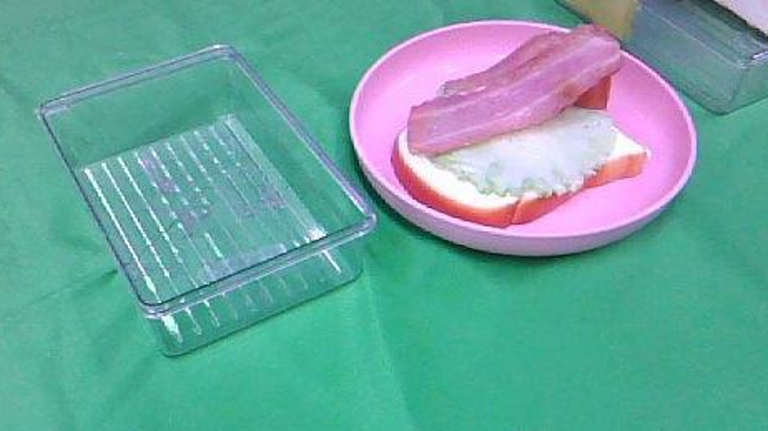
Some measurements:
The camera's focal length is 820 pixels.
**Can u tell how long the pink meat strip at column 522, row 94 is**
14.3 cm.

